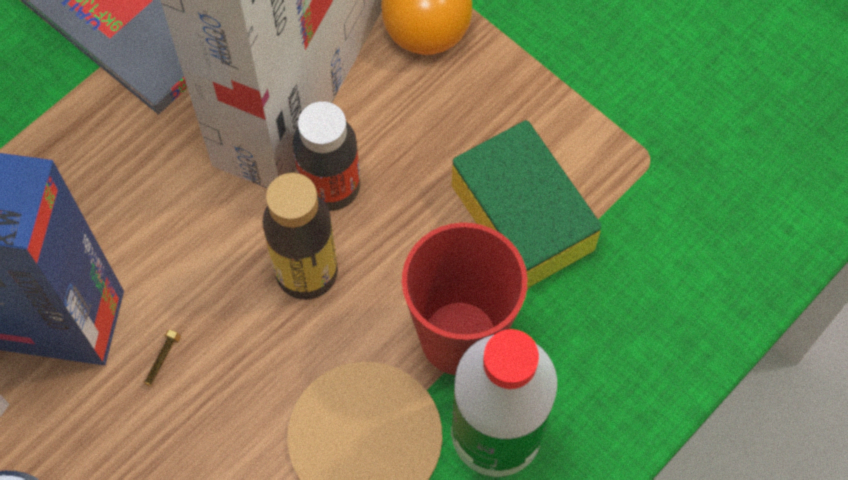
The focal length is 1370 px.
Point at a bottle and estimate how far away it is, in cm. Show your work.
Location: (299, 237)
Edge pixels: (267, 242), (332, 229)
Size in the image = sqrt((332 - 267)^2 + (242 - 229)^2) = 66 px
Actual size ≈ 4.1 cm
Distance from the camera = focal length * actual size / size in the image = 1370 * 4.1 / 66 = 85.1 cm
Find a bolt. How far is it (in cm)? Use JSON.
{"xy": [162, 355], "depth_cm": 89.8}
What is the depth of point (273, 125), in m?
0.869
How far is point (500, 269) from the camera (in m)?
0.853
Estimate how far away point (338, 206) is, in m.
0.942
